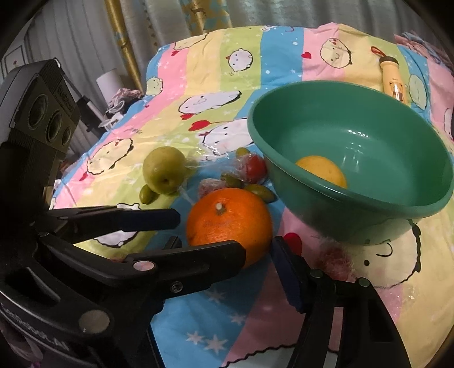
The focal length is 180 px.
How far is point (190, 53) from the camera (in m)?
0.431
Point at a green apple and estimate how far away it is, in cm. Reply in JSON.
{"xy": [163, 168], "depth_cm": 17.9}
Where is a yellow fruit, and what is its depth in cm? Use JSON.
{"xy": [322, 169], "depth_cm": 11.5}
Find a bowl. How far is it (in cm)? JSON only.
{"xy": [369, 204], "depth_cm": 6.1}
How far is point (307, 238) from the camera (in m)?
0.131
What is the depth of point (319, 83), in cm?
17.1
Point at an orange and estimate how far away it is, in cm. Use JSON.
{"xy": [228, 221], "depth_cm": 10.3}
